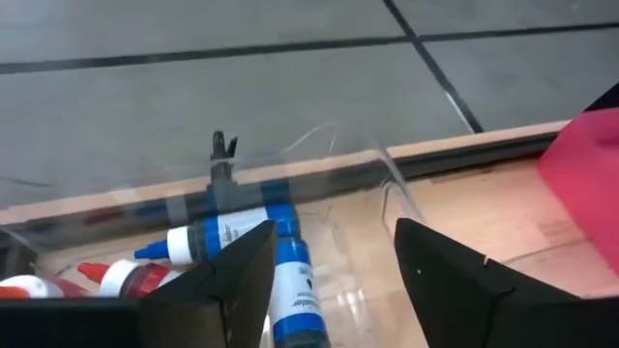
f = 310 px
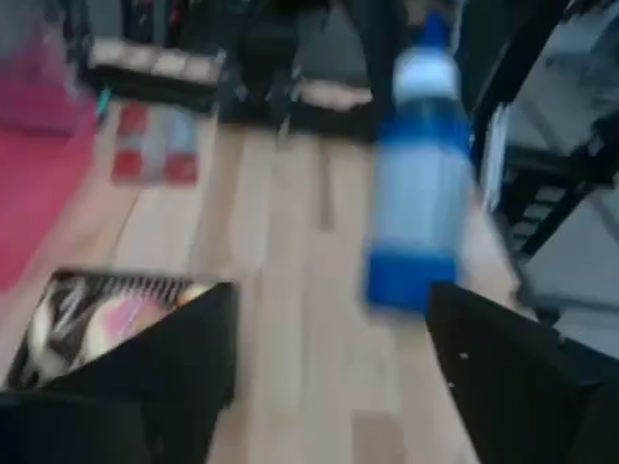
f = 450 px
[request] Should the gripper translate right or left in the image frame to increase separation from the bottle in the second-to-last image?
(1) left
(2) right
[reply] 2
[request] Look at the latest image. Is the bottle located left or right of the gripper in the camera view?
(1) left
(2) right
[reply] 2
